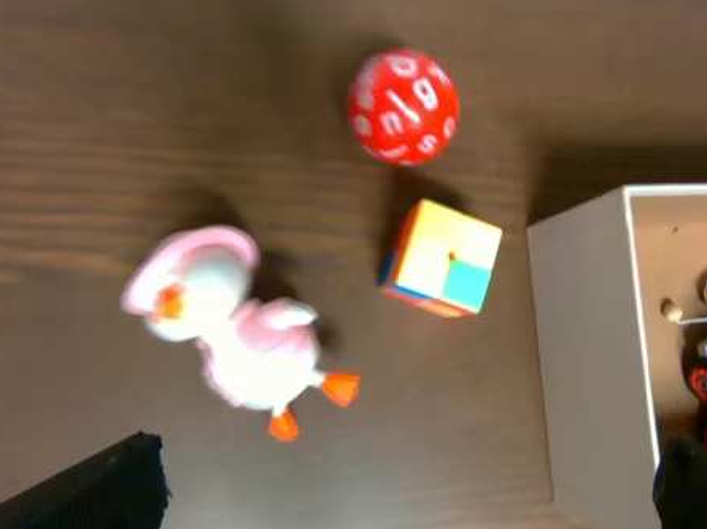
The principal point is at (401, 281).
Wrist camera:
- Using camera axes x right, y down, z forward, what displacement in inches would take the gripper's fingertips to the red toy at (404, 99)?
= [0.1, -5.0, 6.7]
